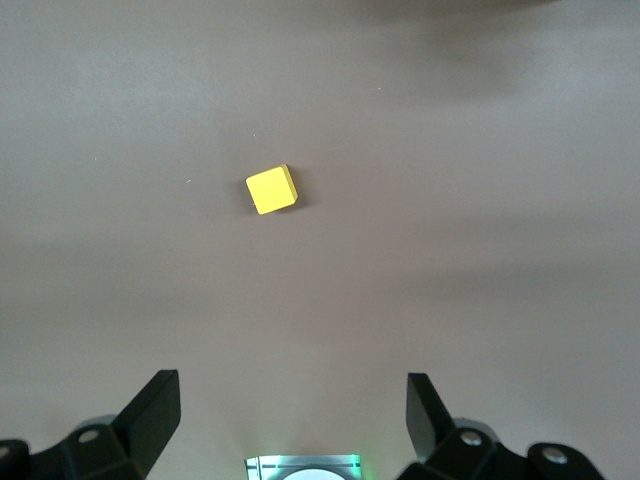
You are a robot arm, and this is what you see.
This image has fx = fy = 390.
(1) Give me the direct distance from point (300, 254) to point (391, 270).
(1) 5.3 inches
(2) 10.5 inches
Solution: 1
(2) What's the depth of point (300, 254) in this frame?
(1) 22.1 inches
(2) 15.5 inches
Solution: 1
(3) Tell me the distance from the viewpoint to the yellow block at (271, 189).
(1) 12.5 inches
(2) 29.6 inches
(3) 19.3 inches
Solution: 3
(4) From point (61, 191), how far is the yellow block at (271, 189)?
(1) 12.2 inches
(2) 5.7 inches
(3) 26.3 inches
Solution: 1
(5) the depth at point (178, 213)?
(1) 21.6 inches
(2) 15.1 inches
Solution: 1
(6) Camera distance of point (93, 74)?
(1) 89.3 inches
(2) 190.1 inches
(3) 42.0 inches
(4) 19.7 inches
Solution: 4
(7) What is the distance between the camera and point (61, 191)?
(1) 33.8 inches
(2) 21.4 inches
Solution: 2
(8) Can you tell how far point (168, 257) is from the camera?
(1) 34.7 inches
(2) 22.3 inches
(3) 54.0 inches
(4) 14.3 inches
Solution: 2
